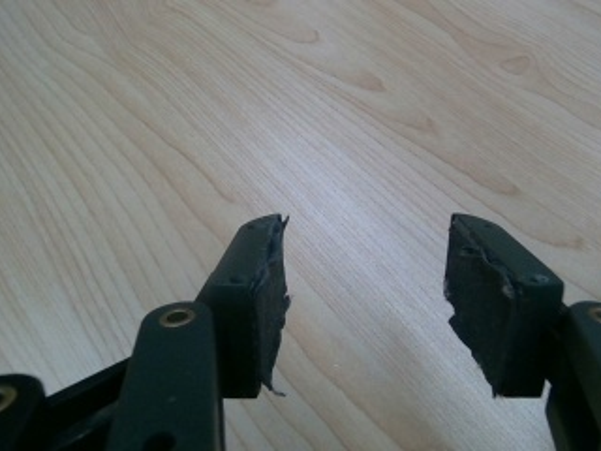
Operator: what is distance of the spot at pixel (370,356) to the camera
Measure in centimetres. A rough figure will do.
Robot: 15 cm from the camera.
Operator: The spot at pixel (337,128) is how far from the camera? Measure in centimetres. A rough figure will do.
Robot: 20 cm.
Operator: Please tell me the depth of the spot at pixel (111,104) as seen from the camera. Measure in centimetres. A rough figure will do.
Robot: Somewhere near 23 cm.
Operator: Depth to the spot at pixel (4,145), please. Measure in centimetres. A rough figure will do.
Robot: Looks like 23 cm.
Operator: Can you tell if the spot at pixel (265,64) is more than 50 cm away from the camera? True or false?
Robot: false
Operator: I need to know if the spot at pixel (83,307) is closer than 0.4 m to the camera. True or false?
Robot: true
